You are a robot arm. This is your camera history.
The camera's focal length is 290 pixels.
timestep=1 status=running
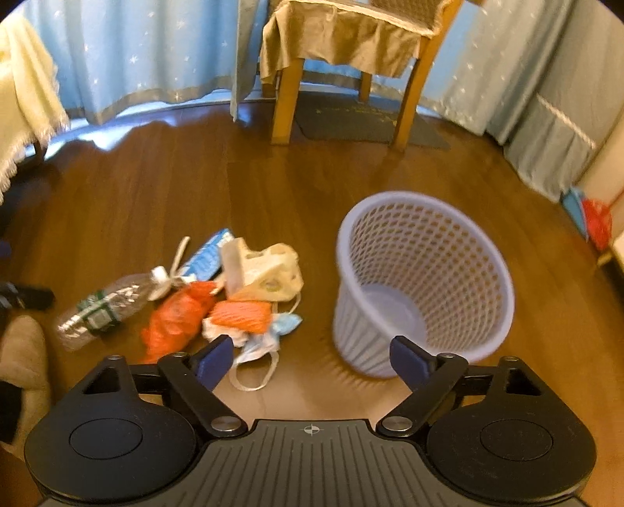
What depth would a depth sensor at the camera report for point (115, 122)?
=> About 72.9 centimeters from the camera.
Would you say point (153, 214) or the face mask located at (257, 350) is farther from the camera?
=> That's point (153, 214).
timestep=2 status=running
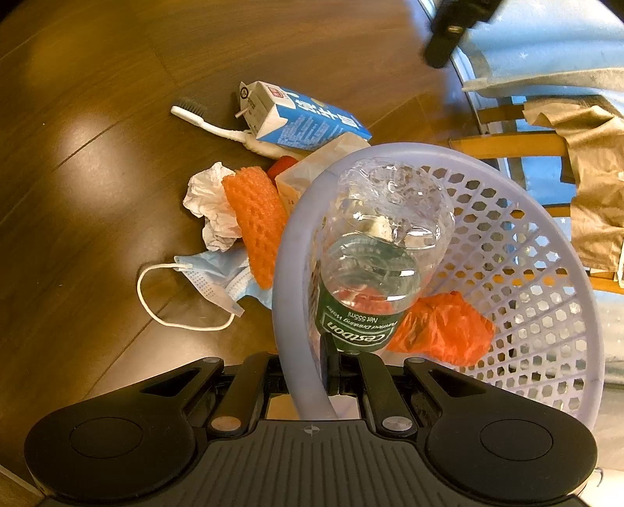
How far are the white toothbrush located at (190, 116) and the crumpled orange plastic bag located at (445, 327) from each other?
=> ~28.5 centimeters
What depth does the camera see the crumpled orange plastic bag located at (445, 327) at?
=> Approximately 23.5 centimeters.
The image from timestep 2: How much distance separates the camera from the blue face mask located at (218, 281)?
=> 21.4 centimeters.
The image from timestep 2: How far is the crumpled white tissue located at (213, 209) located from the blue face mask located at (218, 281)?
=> 5.5 centimeters or so.
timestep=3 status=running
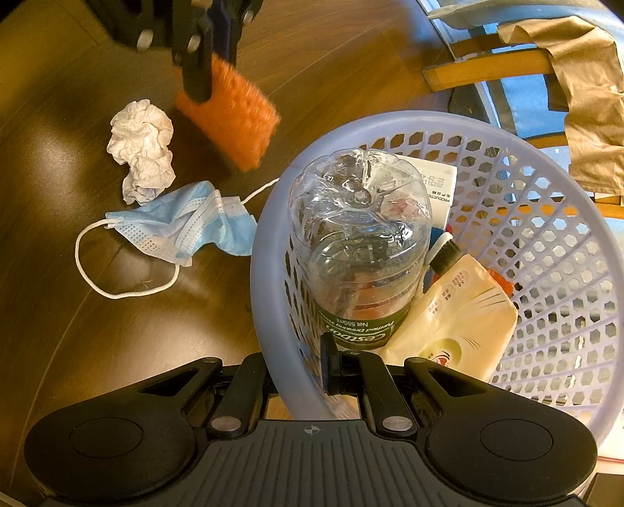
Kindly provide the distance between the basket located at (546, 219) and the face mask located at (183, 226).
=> The distance is about 25.1 centimeters.
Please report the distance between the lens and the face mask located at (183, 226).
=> The camera is 18.4 centimeters from the face mask located at (183, 226).
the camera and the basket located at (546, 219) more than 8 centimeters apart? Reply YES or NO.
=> YES.
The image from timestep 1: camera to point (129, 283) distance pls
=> About 40.7 centimeters from the camera.
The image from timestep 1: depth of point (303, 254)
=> It's about 56.4 centimeters away.
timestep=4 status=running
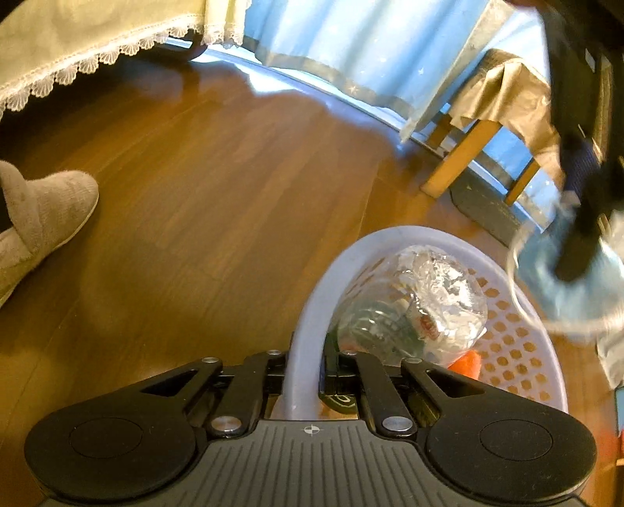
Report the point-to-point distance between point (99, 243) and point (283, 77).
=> roughly 78.0 centimeters
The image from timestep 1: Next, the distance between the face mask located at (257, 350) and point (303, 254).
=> They're about 22.0 centimeters apart.
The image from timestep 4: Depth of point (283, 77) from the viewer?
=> I'd say 76.8 centimeters.
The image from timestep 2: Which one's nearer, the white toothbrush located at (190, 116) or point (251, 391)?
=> Going with point (251, 391).
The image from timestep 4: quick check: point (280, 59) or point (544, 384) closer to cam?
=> The nearer one is point (544, 384).
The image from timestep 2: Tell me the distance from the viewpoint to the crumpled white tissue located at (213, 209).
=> The camera is 20.8 centimeters from the crumpled white tissue located at (213, 209).
